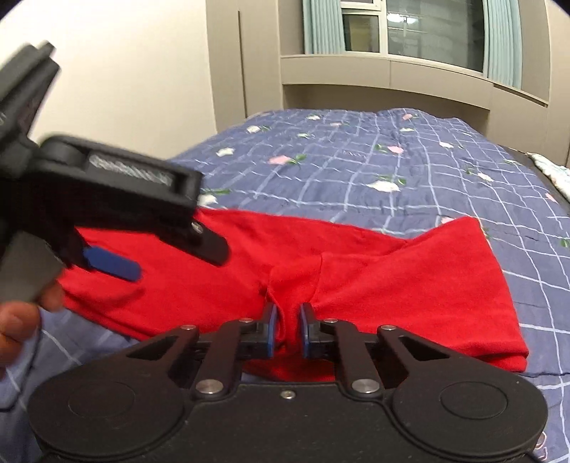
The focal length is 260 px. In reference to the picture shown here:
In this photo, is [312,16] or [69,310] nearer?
[69,310]

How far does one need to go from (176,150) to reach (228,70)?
2.199ft

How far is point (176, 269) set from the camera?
24.3 cm

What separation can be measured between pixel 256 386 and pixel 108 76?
1.479 metres

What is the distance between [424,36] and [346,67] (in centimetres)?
105.7

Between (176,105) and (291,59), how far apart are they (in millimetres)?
769

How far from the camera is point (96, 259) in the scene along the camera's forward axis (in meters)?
0.165

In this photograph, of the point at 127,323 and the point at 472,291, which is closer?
the point at 472,291

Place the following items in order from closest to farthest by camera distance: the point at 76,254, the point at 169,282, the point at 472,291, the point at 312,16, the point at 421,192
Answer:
the point at 76,254 → the point at 472,291 → the point at 169,282 → the point at 421,192 → the point at 312,16

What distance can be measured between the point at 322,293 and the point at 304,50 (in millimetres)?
2138

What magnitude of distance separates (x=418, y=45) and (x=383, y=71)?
2.898 feet

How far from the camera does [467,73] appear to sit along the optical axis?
1.056 metres

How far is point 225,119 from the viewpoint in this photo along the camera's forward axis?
175.5 cm

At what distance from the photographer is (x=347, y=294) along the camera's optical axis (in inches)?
7.09

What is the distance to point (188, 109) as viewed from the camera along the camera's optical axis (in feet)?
4.898

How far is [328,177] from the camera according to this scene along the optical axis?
0.442 metres

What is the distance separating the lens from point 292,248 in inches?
9.98

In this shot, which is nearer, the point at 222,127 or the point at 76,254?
the point at 76,254

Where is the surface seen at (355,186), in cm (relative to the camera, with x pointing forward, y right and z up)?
(40.5, 10.4, 9.1)

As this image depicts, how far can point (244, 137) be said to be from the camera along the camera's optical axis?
699 mm

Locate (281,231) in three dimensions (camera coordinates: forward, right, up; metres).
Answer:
(0.268, -0.008, 0.013)

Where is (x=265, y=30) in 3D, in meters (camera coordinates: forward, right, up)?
(1.290, -0.154, 1.369)

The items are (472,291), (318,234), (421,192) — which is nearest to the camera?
(472,291)
